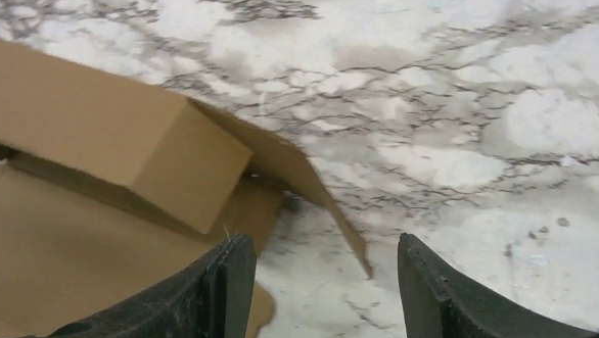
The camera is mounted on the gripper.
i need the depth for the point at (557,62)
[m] 0.268 meters.
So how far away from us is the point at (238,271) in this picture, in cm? 12.4 centimeters.
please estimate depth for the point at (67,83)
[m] 0.217 meters.
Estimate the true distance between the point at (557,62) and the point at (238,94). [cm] 20.8 centimeters.
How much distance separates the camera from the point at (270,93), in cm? 30.4 centimeters.
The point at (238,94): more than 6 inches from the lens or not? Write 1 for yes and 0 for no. 1
